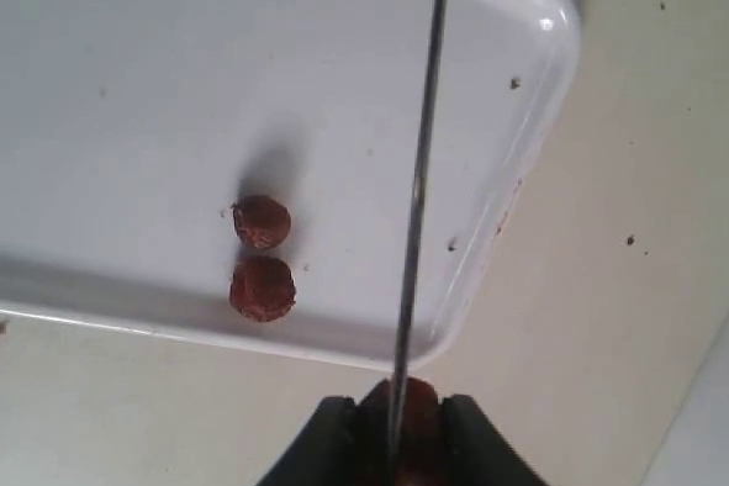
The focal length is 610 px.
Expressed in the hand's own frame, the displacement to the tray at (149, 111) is 0.091 m to the left, 0.050 m up and 0.135 m forward.
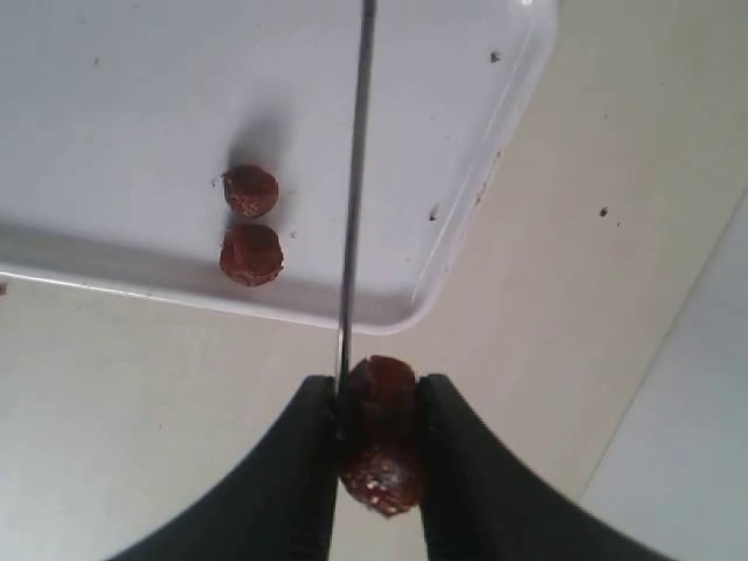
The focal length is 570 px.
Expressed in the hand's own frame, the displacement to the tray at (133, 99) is 0.093 m to the left, 0.052 m up and 0.134 m forward.
